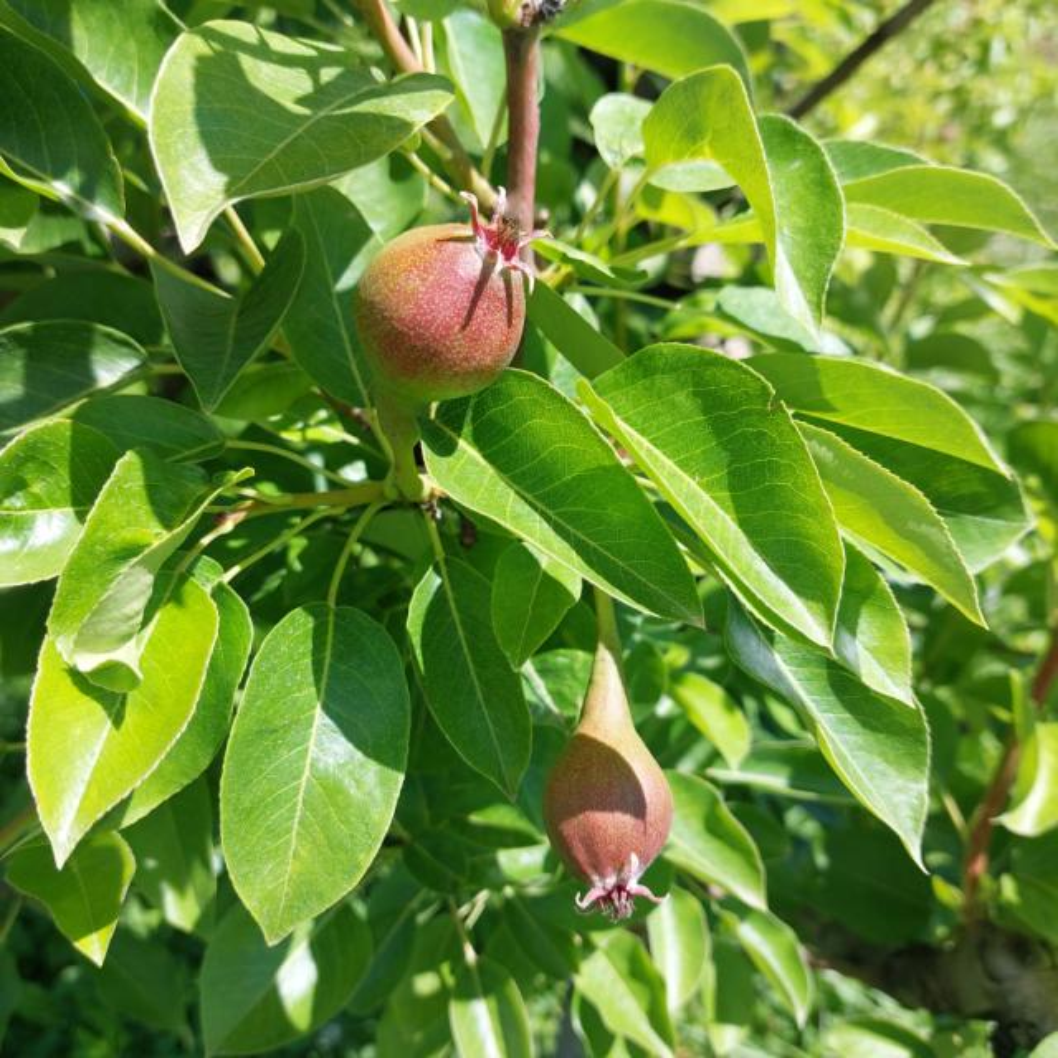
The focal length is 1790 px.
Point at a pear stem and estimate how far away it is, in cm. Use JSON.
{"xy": [605, 675], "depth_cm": 33.0}
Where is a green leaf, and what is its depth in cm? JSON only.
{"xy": [313, 762], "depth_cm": 29.9}
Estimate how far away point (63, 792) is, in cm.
28.1
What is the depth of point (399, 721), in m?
0.31
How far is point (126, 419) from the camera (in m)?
0.33
